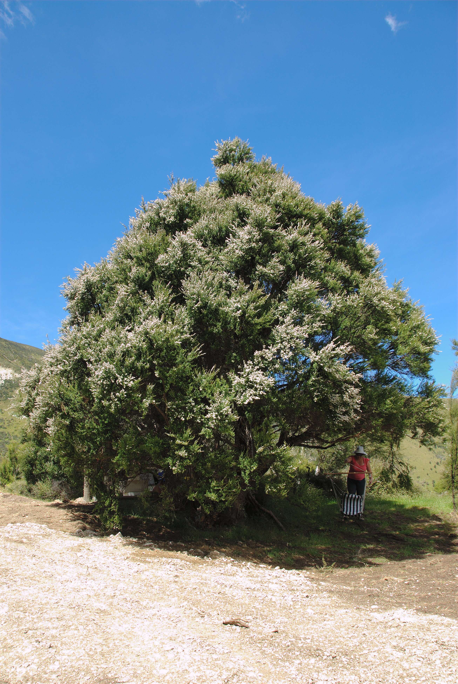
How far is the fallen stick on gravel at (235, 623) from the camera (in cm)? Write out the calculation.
Opposite edges: (222, 621), (248, 624)
Physical size ~ 36.0 cm
Size in the image = sqrt((248 - 222)**2 + (624 - 621)**2) = 26 px
Focal length ~ 360 px
Depth = focal length * physical size / size in the image = 360 * 36.0 / 26 = 498.5 cm
